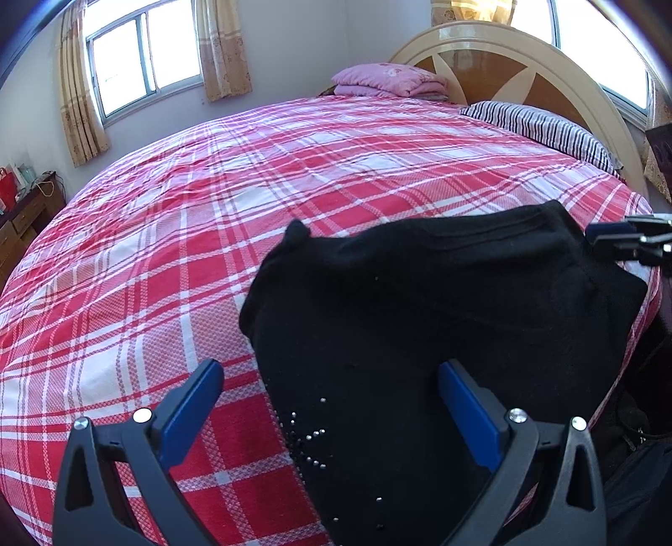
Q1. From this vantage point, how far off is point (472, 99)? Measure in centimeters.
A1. Somewhere near 92.7 centimeters.

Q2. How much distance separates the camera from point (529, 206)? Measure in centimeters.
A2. Depth: 14.7 centimeters.

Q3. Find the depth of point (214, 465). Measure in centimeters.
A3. 9.5 centimeters from the camera.

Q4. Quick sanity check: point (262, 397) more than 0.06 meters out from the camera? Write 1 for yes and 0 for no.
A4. 1

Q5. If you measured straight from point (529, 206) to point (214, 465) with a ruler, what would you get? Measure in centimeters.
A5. Looks like 26.6 centimeters.

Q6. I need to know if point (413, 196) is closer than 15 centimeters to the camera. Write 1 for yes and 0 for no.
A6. 0

